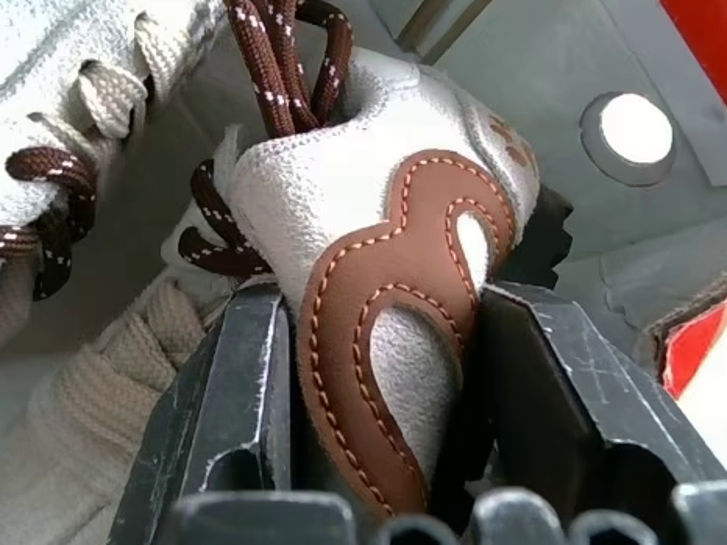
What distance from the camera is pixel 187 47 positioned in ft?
0.343

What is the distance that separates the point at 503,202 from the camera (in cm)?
9.9

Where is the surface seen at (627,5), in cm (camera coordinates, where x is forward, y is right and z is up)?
(12.6, 5.4, 5.4)

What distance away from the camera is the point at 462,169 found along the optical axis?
0.095 metres

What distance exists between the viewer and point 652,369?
0.343ft

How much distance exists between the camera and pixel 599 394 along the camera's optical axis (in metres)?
0.066

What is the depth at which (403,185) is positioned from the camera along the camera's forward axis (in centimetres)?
8.8

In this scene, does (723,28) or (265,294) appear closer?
(265,294)

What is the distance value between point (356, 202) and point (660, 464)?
47 millimetres

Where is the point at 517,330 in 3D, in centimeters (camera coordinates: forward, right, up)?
(7.8, 1.9, -0.7)

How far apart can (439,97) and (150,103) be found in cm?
5.0

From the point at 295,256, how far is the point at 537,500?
1.61 inches

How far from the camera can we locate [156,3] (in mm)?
100

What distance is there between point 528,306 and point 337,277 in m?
0.025

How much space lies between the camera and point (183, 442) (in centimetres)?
6.2

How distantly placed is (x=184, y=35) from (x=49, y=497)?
0.076 metres

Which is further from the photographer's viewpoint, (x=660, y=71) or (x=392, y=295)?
(x=660, y=71)

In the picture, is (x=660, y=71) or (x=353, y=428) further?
(x=660, y=71)

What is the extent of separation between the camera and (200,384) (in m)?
0.068

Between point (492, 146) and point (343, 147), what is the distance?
0.028 metres

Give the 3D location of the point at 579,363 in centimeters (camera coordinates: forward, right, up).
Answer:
(7.0, 2.4, -1.0)
